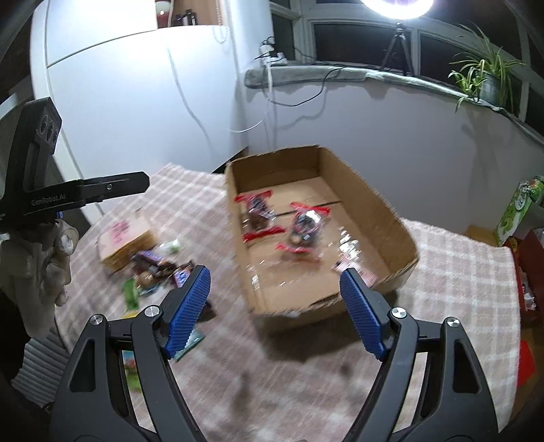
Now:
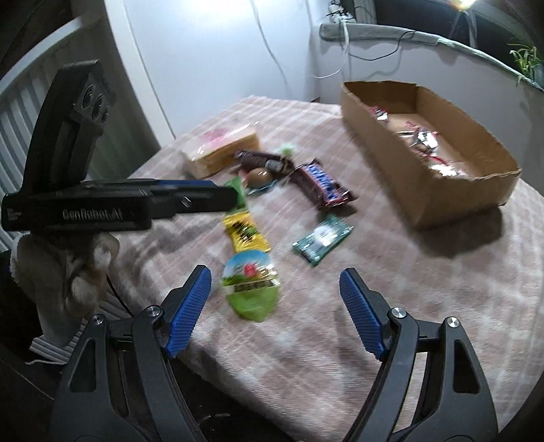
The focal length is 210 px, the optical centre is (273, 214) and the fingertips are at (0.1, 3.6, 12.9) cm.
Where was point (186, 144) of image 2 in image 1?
[97, 238]
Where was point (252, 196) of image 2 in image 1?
[142, 297]
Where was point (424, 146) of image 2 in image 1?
[298, 236]
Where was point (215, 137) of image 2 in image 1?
[119, 232]
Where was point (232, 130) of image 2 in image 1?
[133, 225]
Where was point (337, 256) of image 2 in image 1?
[192, 356]
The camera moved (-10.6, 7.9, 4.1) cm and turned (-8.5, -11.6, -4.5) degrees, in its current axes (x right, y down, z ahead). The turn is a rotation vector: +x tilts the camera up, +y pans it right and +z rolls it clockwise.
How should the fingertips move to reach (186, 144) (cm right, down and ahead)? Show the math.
Match in image 1: (97, 238)
Lens distortion: too large to triangulate
Depth ≈ 28.4 cm
Right of the camera ≈ -13.0 cm
Down from the camera ≈ -10.6 cm
From the fingertips = (right, down, depth) - fingertips = (-13.0, -10.6, 28.4) - (0.1, 3.6, 12.9) = (-13.1, -14.2, 15.5) cm
Would closing now pinch that exact spot? no
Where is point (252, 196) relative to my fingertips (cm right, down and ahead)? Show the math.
Match in image 1: (142, 297)
Lens distortion: too large to triangulate
Depth ≈ 22.2 cm
Right of the camera = (x - centre x) × depth / focal length = (252 - 273) × 22.2 / 210 = -2.2 cm
Down from the camera = (y - centre y) × depth / focal length = (196 - 214) × 22.2 / 210 = -1.9 cm
From the fingertips = (right, down, depth) - fingertips = (-2.2, -1.9, 22.2) - (0.1, 3.6, 12.9) = (-2.3, -5.5, 9.3) cm
Would closing now pinch that exact spot? no
